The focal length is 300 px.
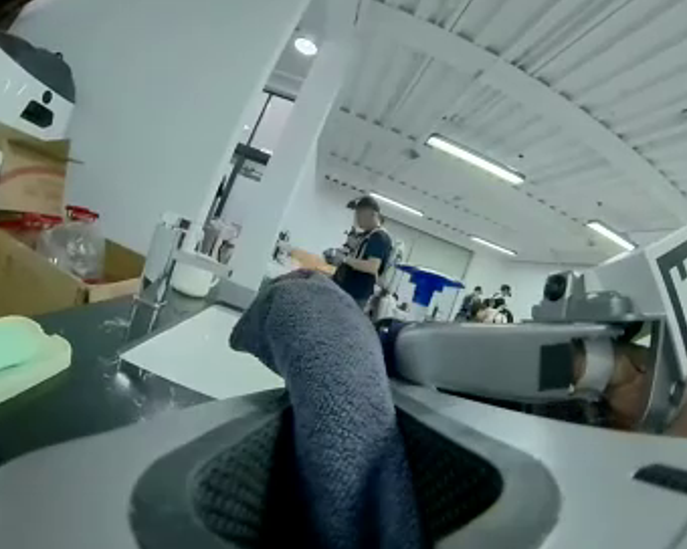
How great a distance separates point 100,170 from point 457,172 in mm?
3974

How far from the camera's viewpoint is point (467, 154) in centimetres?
284.4

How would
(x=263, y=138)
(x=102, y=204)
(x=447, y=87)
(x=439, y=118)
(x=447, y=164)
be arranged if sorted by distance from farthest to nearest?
1. (x=263, y=138)
2. (x=447, y=164)
3. (x=439, y=118)
4. (x=447, y=87)
5. (x=102, y=204)

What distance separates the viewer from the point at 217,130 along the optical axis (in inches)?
44.63

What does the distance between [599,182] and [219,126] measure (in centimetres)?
386.1

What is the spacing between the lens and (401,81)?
260.0 cm

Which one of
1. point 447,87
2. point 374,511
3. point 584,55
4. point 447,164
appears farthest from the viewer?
point 447,164

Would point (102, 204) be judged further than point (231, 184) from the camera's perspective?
No

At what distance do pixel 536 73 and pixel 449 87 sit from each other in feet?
2.69

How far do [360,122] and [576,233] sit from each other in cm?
364.2

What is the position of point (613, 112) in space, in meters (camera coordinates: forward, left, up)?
(1.774, -2.201, 1.252)

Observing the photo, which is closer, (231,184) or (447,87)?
(447,87)

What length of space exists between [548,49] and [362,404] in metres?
2.58

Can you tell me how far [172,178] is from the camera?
1123 mm

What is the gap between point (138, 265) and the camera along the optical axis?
3.676ft

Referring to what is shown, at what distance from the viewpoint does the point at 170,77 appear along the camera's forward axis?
1.06m

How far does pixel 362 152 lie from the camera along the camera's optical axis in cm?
409.1

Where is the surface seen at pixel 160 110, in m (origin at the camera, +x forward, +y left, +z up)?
(1.074, 0.791, 0.694)

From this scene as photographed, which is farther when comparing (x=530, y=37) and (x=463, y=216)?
(x=463, y=216)

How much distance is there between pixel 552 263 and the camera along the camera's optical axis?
4.72 meters

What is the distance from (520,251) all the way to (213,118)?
16.126 feet

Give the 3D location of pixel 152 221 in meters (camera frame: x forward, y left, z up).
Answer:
(1.130, 0.796, 0.210)

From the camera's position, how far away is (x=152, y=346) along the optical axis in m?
0.37
